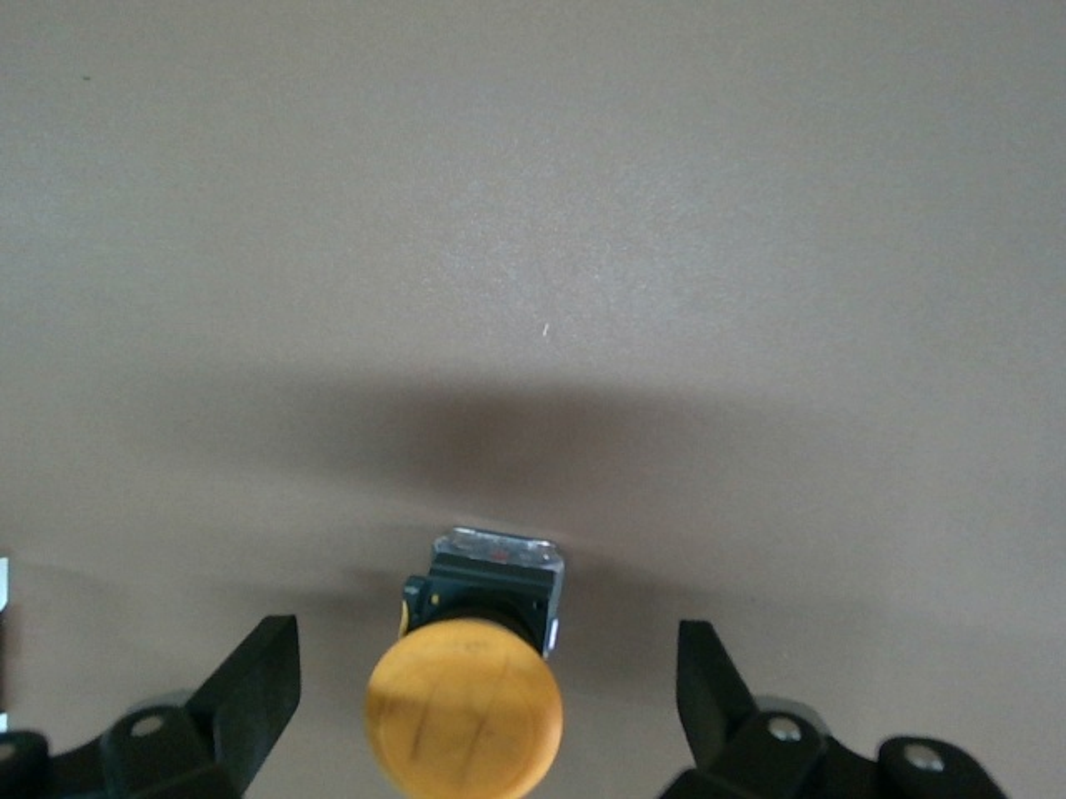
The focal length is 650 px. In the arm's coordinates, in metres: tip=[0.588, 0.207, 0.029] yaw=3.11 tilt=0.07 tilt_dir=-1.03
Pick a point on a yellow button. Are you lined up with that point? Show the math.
Yellow button: pixel (465, 711)
Going straight down, the gripper lands at: (494, 636)
Offset right in the image: about -0.002 m
Offset up in the image: about 0.004 m
Image right, in the arm's axes = (cos(yaw), sin(yaw)) = (cos(3.11), sin(3.11)) = (-1.000, 0.032)
Image up, in the arm's axes = (-sin(yaw), cos(yaw)) = (-0.032, -1.000)
Move = offset right * image right + offset up * image up = -0.002 * (-1.000, 0.032) + 0.004 * (-0.032, -1.000) = (0.002, -0.004) m
Target = tip + move = (0.588, 0.207) + (0.002, -0.004) = (0.590, 0.203) m
Length of the move = sqrt(0.002^2 + (-0.004)^2) = 0.004 m
Lined up (within 0.02 m)? 0.004 < 0.02, so yes
